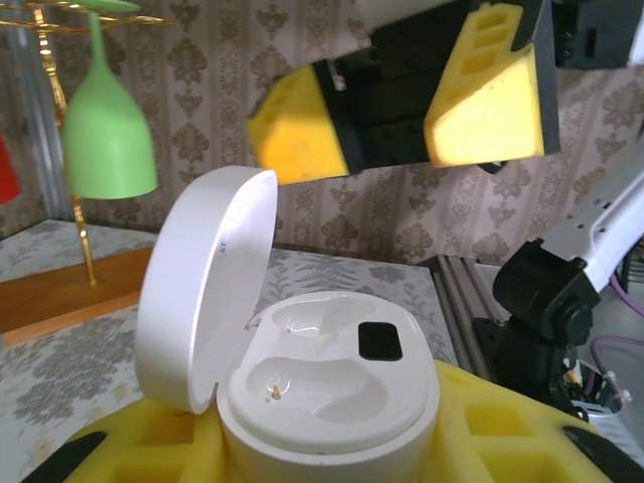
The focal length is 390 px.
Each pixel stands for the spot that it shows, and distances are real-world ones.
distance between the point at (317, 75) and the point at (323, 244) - 56.7 cm
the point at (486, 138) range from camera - 11.7 cm
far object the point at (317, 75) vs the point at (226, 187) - the point at (317, 75)
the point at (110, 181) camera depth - 36.6 cm
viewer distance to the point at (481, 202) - 69.0 cm
